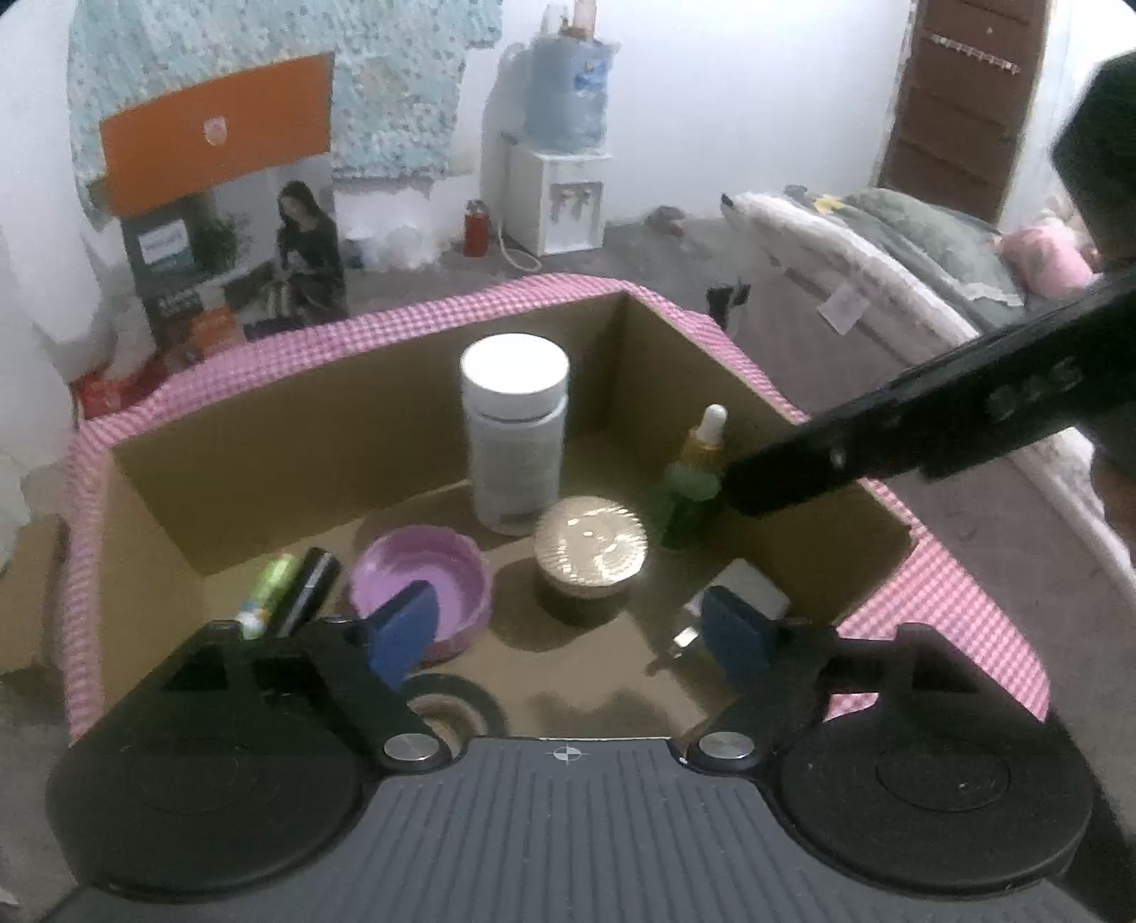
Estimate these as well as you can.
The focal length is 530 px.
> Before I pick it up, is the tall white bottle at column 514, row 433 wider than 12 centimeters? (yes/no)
no
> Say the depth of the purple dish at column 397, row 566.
27.0 centimeters
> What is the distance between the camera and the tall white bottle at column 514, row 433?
25.6 centimeters
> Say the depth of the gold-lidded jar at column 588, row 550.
25.5 centimeters
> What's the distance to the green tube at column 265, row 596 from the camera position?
24.0 centimeters
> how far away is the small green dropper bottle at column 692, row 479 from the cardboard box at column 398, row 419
15.9 centimeters
